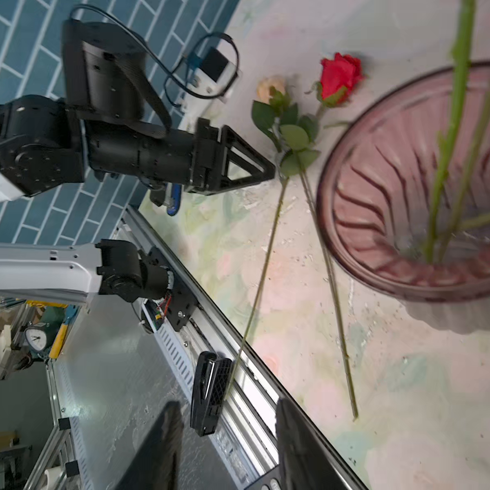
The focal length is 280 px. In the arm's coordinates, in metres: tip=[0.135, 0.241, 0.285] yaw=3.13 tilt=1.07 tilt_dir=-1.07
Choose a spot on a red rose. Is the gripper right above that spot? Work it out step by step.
Red rose: pixel (341, 74)
Where the gripper would land: (394, 392)
Error right in the picture ≈ 0.028 m (measured in the arm's xy plane; from this camera angle, the point appears left of the landing spot)
Error up in the picture ≈ 0.357 m
Picture right, in the arm's axes = (cos(yaw), sin(yaw)) = (cos(3.13), sin(3.13)) = (-1.000, 0.012)
Picture up, in the arm's axes = (-sin(yaw), cos(yaw)) = (-0.012, -1.000)
Move = error right · picture right + error up · picture up = 0.028 · (-1.000, 0.012) + 0.357 · (-0.012, -1.000) = (-0.032, -0.357) m
Goal = tip + move = (0.135, 0.241) + (-0.032, -0.357) = (0.103, -0.116) m
Distance to move = √((-0.032)² + (-0.357)²) = 0.358 m
Lined up (within 0.02 m)? 0.358 ≥ 0.02, so no
